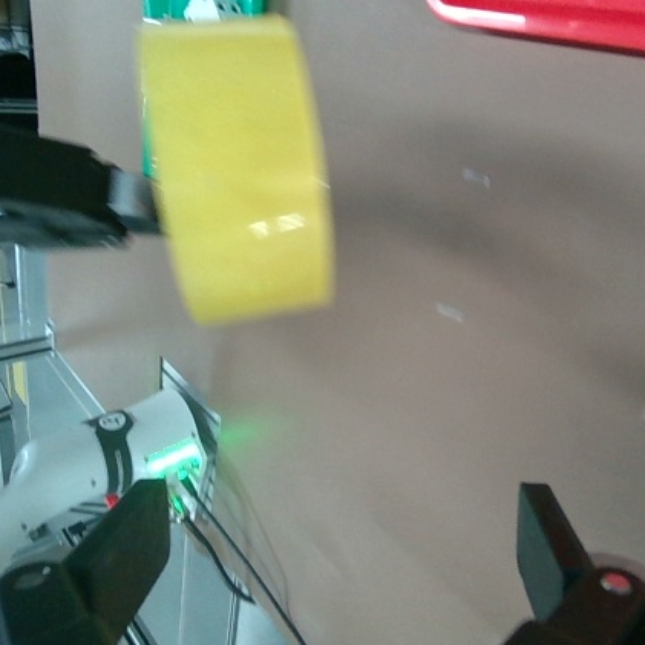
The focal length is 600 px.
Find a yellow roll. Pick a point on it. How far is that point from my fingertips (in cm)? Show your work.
Where the fingertips would meet: at (349, 495), depth ≈ 16.4 cm
Yellow roll: at (233, 124), depth ≈ 24.7 cm
Ahead = object depth − fingertip depth = 24.7 − 16.4 = 8.3 cm
Right of the fingertips ≈ -5.4 cm
Down from the fingertips ≈ -12.4 cm
Straight-line distance = √(ahead² + right² + down²) = √(8.3² + (-5.4)² + (-12.4)²) = 15.9 cm
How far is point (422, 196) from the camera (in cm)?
55.6
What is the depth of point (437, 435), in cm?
58.9
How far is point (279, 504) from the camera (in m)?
0.819
